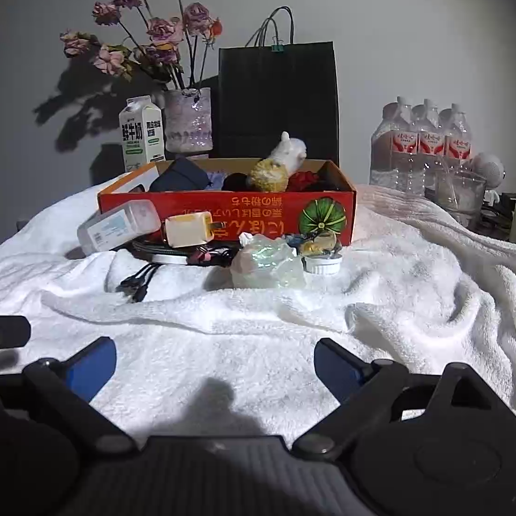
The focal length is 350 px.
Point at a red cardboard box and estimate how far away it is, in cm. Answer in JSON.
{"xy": [271, 215], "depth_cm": 39.9}
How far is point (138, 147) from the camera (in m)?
0.73
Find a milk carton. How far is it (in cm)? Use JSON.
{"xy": [141, 126], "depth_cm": 70.4}
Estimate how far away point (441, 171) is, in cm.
43.7
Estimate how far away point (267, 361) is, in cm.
24.0
